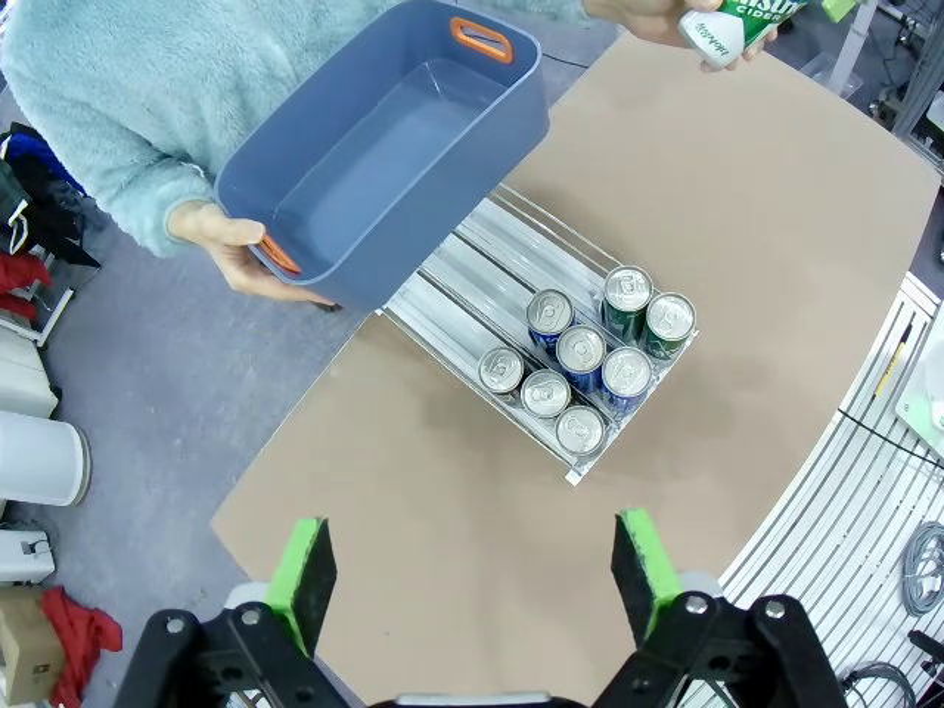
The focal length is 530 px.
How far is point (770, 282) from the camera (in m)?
0.633
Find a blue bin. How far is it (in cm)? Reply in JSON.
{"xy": [401, 133], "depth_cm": 52.9}
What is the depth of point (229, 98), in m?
0.519
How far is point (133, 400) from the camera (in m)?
1.938
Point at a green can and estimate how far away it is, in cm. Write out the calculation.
Location: (627, 288)
Opposite edges: (603, 296), (644, 309)
Apparent span = sqrt((644 - 603)**2 + (309 - 296)**2) = 43 px
True span ~ 4.5 cm
Distance from the camera = focal length * true span / apparent span = 530 * 4.5 / 43 = 55.5 cm
